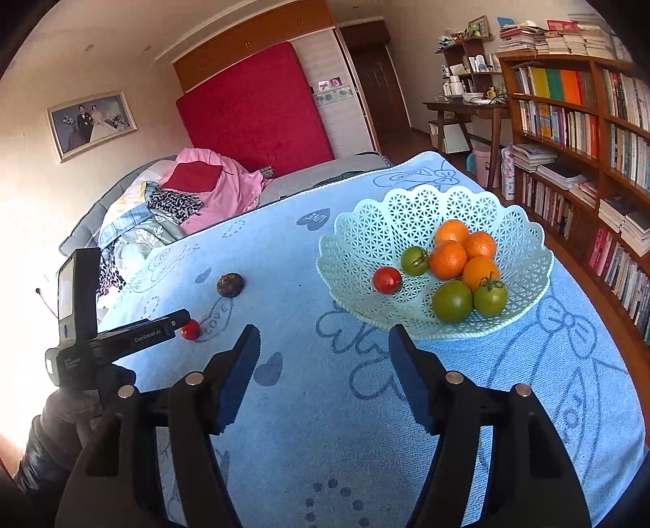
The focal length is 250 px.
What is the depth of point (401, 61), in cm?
330.5
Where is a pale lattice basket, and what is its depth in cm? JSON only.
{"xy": [371, 237], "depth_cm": 27.9}
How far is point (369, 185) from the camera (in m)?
0.464
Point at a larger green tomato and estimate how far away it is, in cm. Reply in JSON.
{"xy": [452, 305], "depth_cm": 17.2}
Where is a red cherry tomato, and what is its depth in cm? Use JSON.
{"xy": [386, 279], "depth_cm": 22.5}
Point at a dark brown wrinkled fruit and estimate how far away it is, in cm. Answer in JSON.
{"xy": [231, 284], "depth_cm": 32.5}
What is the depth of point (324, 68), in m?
2.537
